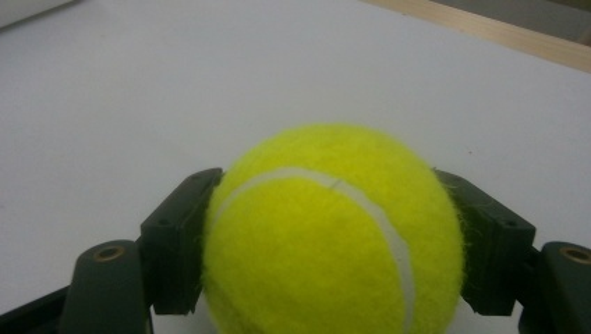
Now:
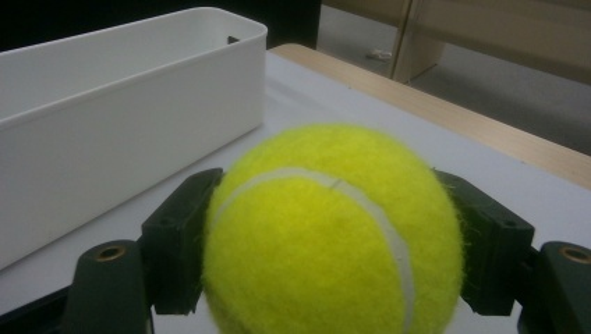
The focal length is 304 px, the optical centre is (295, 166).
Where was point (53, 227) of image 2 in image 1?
out of view
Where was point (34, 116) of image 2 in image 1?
out of view
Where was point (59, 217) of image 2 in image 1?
out of view
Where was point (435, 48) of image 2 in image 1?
out of view
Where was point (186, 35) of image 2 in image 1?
out of view
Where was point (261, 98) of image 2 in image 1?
out of view
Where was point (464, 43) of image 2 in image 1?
out of view
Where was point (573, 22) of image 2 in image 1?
out of view
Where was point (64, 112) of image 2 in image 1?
out of view
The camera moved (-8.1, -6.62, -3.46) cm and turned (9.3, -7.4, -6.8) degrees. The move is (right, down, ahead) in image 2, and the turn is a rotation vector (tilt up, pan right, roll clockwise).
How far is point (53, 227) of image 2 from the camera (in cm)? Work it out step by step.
In image 1: out of view, so can't triangulate
Depth ~ 19.9 cm
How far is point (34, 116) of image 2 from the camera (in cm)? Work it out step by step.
In image 1: out of view, so can't triangulate
Depth ~ 15.9 cm
